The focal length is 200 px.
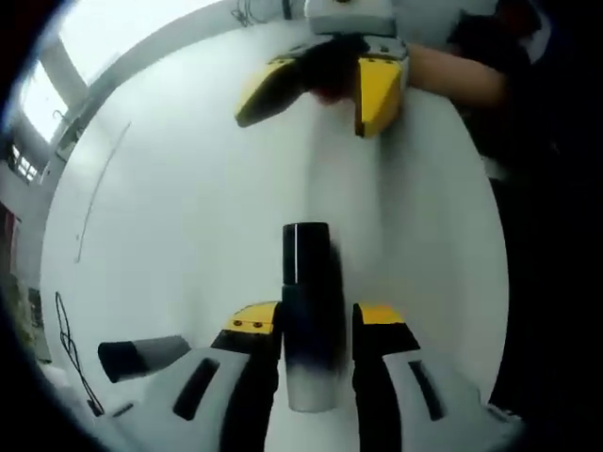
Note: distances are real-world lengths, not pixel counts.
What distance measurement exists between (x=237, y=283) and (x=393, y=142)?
201 millimetres

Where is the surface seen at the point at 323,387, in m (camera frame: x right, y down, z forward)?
(0.009, 0.101, 0.087)

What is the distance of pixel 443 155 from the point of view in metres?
0.176

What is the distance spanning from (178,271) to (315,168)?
0.534ft

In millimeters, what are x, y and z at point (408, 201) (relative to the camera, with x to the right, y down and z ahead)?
(90, -15, 163)

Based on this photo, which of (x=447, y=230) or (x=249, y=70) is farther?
(x=249, y=70)

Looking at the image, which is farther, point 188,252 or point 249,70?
point 249,70

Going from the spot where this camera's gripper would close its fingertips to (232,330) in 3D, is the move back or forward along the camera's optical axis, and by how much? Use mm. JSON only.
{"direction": "back", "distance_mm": 46}

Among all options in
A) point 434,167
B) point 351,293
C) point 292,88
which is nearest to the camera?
point 292,88

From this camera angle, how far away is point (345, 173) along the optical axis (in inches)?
6.94

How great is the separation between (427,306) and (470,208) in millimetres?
108

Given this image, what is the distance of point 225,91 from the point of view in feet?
0.789

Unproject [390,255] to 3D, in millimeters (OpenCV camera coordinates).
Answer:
(67, 30, 150)

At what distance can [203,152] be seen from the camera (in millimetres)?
199

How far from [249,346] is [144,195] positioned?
23.1 cm

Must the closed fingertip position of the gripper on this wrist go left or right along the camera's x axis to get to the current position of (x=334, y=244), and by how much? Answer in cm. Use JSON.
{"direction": "right", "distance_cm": 2.4}

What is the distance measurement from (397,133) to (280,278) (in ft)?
0.617

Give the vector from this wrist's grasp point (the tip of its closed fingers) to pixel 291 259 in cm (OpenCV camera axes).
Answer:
(-0.6, -2.8, -1.5)

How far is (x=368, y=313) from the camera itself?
93mm

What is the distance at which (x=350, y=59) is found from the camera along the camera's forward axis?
0.380 ft

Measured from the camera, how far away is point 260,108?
0.294 ft

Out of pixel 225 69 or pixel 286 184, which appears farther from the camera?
pixel 225 69

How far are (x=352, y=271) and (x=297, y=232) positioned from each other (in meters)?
0.064

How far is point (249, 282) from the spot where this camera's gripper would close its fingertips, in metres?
0.051

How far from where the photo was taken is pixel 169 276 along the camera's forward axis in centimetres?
15.4

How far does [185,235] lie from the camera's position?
166 millimetres

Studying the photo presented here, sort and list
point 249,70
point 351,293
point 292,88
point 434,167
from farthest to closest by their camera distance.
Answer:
point 249,70
point 434,167
point 351,293
point 292,88
